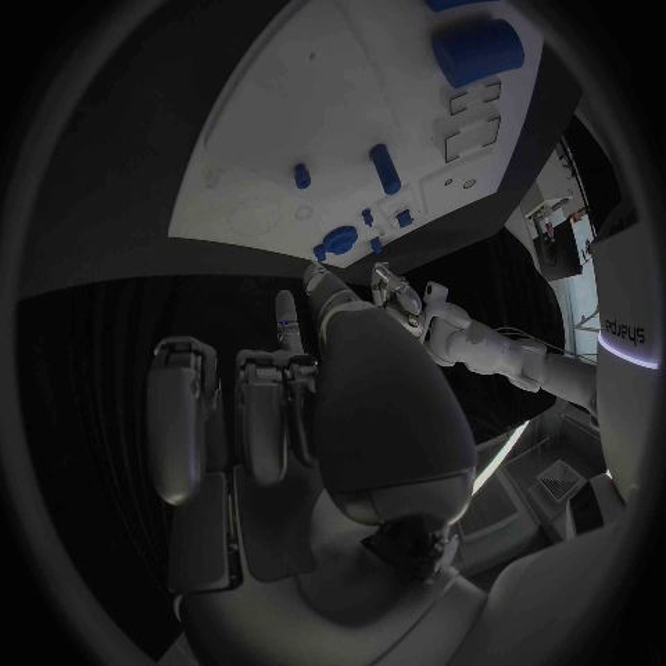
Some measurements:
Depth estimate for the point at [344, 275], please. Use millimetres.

565 millimetres

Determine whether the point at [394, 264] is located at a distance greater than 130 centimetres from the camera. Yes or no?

no

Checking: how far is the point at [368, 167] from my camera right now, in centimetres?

15.3 centimetres

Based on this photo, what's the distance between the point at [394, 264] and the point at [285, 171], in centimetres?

54.7 centimetres

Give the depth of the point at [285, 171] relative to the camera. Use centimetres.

13.3 centimetres

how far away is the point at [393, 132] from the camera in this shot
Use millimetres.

120 millimetres

